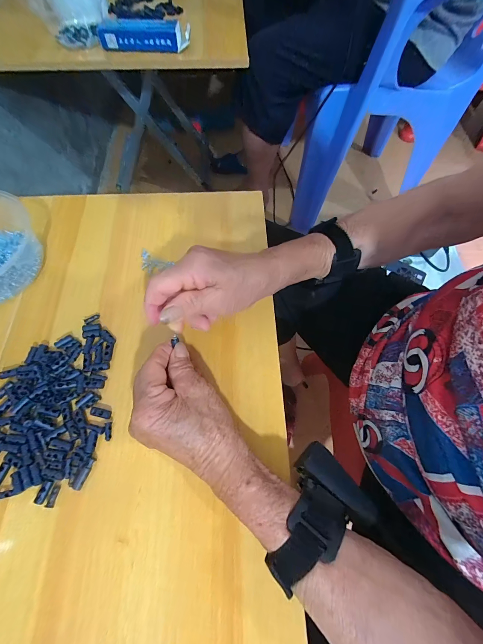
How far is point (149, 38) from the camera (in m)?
0.50
